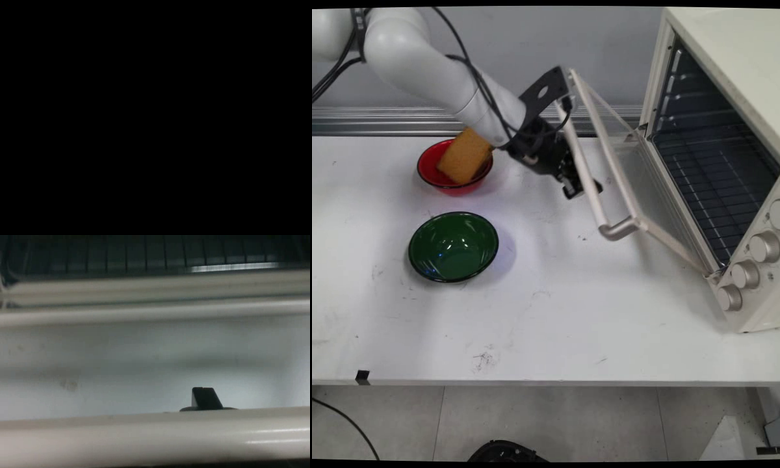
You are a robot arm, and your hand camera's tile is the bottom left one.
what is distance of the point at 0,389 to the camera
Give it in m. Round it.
It's about 0.32 m away.
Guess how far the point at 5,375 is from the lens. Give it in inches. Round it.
The point at 5,375 sits about 13 in away.
